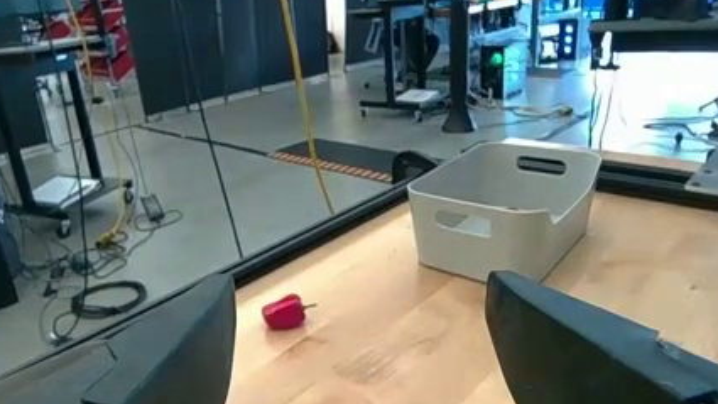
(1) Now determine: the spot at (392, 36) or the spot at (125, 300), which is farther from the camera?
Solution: The spot at (392, 36).
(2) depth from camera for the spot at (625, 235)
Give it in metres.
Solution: 0.61 meters.
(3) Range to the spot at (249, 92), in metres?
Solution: 5.66 meters.
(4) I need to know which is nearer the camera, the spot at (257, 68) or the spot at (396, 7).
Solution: The spot at (396, 7).
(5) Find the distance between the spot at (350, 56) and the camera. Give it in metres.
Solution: 5.23 meters.
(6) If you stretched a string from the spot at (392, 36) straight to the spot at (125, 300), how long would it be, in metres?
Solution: 3.17 meters.
